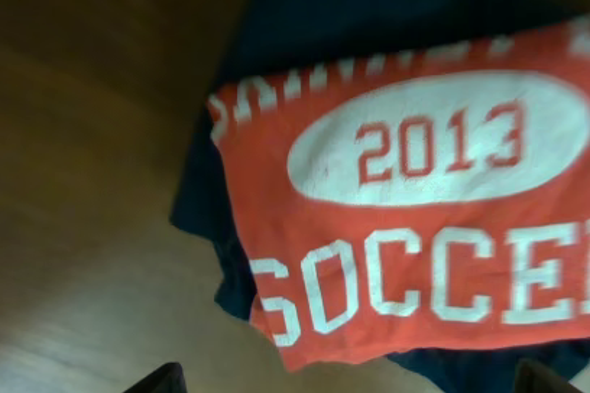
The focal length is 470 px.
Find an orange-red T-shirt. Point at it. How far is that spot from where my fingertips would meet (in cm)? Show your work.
Where the fingertips would meet: at (350, 386), depth: about 9.5 cm
Orange-red T-shirt: at (479, 181), depth: about 23.6 cm
Ahead = object depth - fingertip depth = 23.6 - 9.5 = 14.1 cm
Right of the fingertips: about 6.3 cm
Down from the fingertips: about -5.3 cm
Total distance = sqrt(ahead^2 + right^2 + down^2) = sqrt(14.1^2 + 6.3^2 + (-5.3)^2) = 16.3 cm
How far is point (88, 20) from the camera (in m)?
0.284
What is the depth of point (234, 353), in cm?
33.9
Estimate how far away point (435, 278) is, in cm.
25.6
